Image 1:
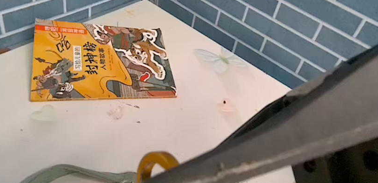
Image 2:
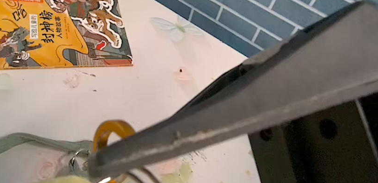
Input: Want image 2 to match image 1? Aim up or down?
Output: Up
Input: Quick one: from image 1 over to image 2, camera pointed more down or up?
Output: Down
